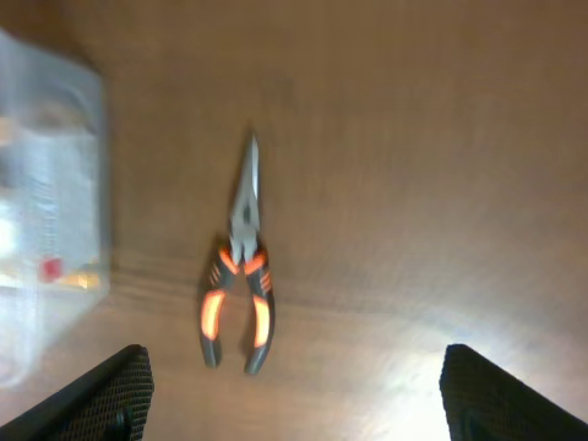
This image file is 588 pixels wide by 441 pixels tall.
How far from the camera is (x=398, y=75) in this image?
245mm

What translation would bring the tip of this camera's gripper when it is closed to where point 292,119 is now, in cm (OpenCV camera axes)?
(0.0, -10.0, 16.3)

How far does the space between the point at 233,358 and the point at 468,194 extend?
0.207 meters

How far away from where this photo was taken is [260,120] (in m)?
0.260

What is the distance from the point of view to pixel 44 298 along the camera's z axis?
1.016 feet

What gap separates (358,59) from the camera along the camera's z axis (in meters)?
0.245

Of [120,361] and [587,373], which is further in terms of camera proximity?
[587,373]

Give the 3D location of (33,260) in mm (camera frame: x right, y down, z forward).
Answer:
(-177, 27, 267)

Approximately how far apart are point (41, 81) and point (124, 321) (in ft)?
0.585

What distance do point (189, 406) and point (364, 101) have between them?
268 millimetres

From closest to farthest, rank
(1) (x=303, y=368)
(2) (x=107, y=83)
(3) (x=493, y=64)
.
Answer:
(3) (x=493, y=64)
(2) (x=107, y=83)
(1) (x=303, y=368)

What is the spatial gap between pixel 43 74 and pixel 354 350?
0.275 m

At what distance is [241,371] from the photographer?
0.306 m

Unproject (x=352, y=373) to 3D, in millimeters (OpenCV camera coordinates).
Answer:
(43, 114, 297)

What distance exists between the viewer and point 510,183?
0.253 metres

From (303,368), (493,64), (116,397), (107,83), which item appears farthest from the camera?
(303,368)

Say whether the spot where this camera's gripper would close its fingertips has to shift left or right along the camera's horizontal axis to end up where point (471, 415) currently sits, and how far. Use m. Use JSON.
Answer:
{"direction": "right", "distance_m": 0.036}

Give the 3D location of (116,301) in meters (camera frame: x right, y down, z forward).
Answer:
(-0.136, 0.063, 0.303)

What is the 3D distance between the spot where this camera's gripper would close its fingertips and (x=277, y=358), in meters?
0.217

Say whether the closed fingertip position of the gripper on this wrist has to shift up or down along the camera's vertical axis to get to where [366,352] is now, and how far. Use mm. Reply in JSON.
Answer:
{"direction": "down", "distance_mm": 62}

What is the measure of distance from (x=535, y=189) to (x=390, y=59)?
12.4 cm

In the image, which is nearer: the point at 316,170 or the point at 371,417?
the point at 316,170

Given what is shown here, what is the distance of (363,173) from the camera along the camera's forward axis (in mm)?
261

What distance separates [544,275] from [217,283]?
220 mm

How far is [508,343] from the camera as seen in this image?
10.98 inches

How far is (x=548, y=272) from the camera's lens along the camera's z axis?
0.868 ft

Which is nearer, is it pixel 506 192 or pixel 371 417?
pixel 506 192
